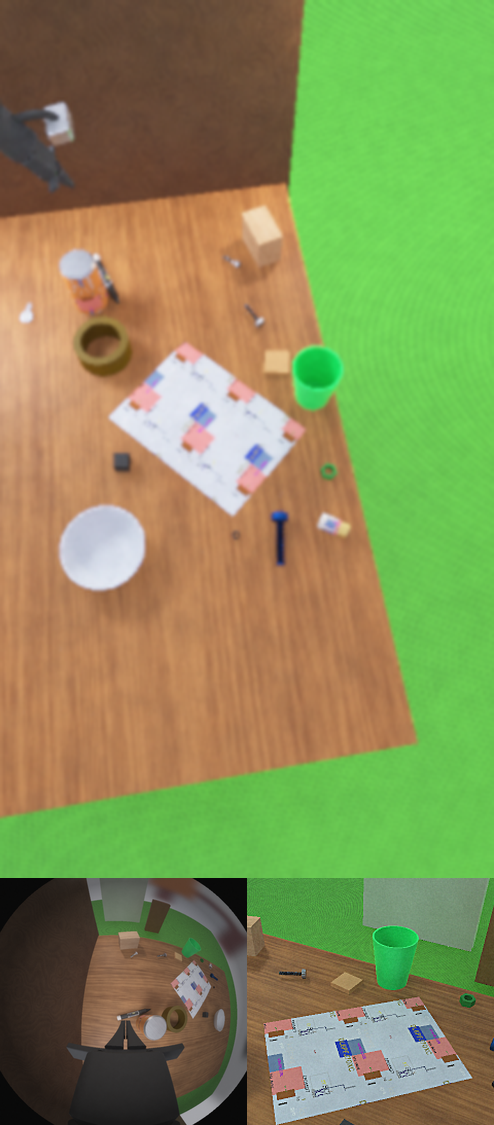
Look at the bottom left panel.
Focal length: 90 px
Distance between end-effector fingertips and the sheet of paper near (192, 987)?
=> Something like 44.0 cm.
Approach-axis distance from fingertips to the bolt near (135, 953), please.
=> 32.5 cm in the pointing direction.
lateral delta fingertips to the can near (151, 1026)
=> 6.5 cm right, approximately.
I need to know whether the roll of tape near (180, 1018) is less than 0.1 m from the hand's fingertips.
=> no
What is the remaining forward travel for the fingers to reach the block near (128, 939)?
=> I'd say 29.9 cm.
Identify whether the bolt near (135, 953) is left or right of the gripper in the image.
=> That's right.
